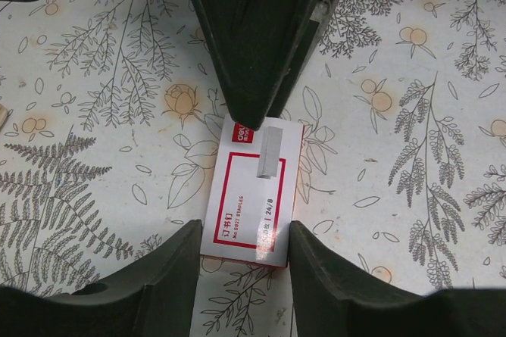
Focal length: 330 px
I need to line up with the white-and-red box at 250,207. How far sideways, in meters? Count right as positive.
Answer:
0.002
